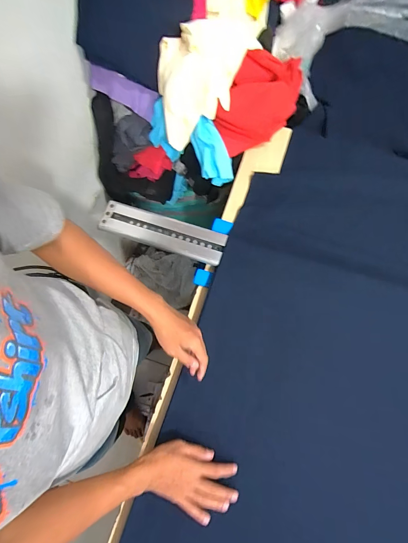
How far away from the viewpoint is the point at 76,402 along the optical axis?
1.305 feet

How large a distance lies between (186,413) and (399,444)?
458 mm

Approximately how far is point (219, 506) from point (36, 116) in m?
0.915

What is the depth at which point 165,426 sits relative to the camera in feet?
2.082

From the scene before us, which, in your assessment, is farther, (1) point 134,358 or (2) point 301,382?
(2) point 301,382

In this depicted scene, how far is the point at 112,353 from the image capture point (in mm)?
497

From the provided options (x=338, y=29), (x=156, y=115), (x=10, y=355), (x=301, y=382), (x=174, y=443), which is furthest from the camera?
(x=338, y=29)

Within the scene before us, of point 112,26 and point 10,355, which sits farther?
point 112,26

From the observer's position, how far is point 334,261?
0.715 meters

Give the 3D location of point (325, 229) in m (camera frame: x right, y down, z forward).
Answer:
(0.302, -0.104, 0.727)

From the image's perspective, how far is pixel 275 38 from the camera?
1125 millimetres

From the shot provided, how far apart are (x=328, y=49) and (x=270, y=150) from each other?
24.50 inches

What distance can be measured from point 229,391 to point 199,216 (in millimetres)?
666

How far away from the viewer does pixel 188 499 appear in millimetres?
558

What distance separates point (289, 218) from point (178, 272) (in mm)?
783

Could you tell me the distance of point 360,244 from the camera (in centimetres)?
72.9

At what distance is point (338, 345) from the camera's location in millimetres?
695

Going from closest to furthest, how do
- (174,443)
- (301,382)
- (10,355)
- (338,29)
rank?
(10,355) < (174,443) < (301,382) < (338,29)

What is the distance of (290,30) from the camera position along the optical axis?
115.3cm

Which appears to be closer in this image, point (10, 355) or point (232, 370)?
point (10, 355)

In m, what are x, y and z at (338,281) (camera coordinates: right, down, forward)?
(0.326, 0.024, 0.706)

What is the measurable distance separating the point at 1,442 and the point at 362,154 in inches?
37.50

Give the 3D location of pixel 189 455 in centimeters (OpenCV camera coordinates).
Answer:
(-2.9, 36.6, 57.9)
